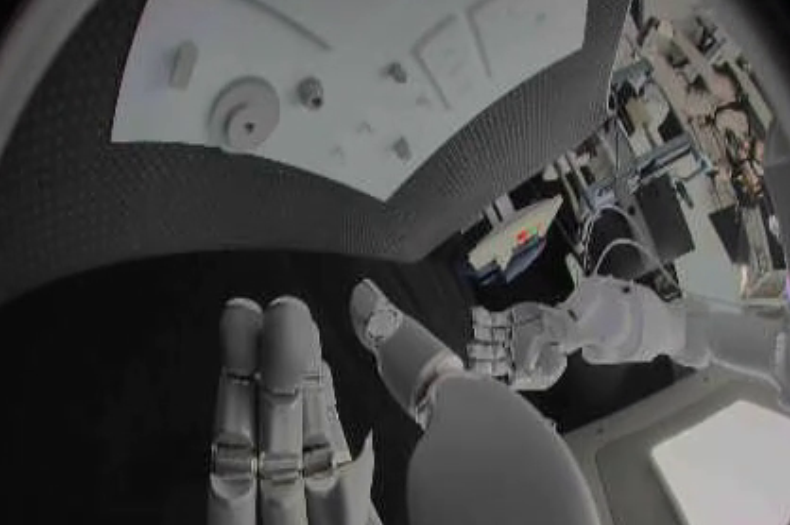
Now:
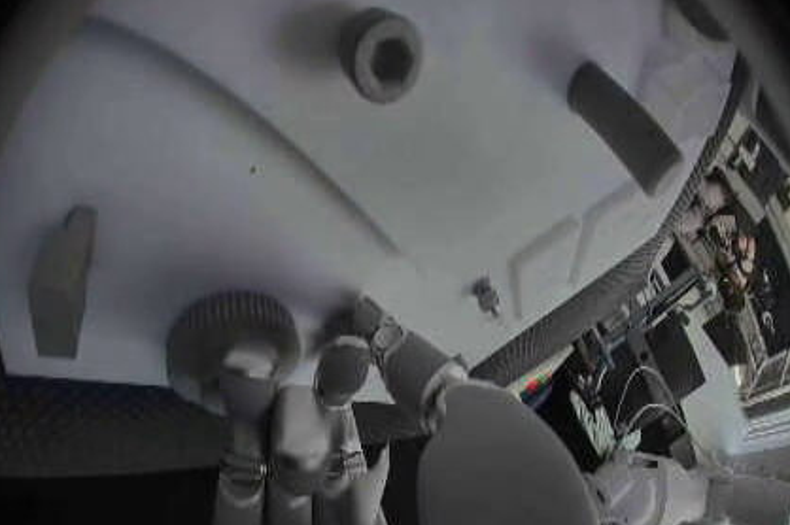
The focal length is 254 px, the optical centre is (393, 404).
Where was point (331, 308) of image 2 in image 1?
[297, 87]
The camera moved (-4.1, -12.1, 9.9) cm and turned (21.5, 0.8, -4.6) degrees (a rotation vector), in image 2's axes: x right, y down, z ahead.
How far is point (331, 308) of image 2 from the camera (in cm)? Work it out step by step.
Same point in image 1: (297, 87)
Lens distortion: too large to triangulate
Estimated depth ≈ 11.8 cm
